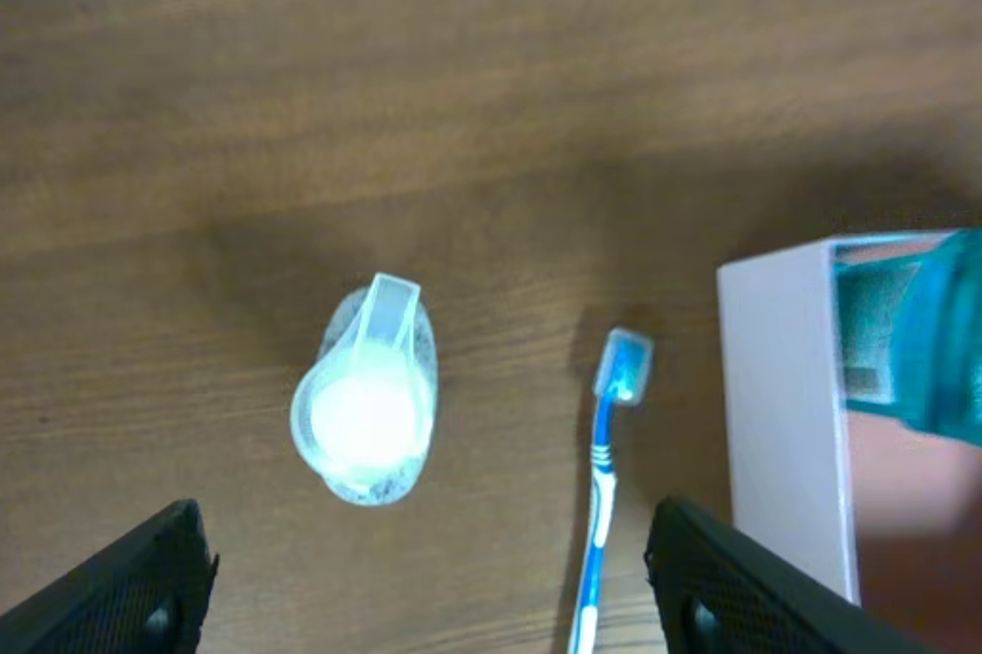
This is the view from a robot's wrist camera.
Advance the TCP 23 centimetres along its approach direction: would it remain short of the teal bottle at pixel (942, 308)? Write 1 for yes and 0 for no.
0
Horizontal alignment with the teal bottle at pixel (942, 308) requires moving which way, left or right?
right
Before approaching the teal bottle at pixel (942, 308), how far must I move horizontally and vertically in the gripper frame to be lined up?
18.2 centimetres right, then 2.4 centimetres down
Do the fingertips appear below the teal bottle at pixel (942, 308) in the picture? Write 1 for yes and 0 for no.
1
